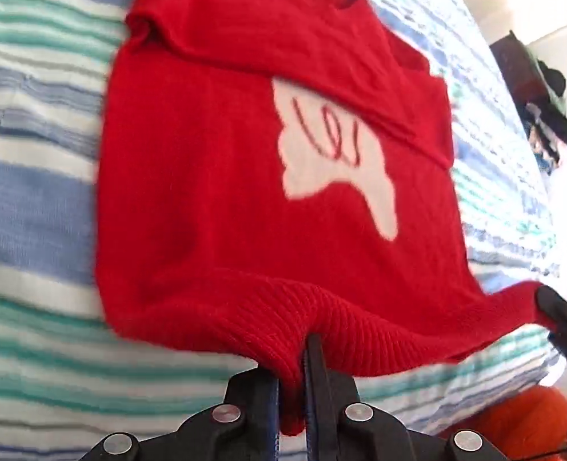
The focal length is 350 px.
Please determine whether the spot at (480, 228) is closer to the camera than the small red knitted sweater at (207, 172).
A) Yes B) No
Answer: B) No
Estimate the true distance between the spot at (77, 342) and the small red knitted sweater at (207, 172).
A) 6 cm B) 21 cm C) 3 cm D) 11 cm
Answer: D) 11 cm
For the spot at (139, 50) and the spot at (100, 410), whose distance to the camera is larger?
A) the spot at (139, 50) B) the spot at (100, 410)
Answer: A) the spot at (139, 50)
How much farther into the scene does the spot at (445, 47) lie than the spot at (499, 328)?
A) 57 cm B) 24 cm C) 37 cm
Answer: C) 37 cm
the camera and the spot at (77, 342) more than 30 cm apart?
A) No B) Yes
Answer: A) No
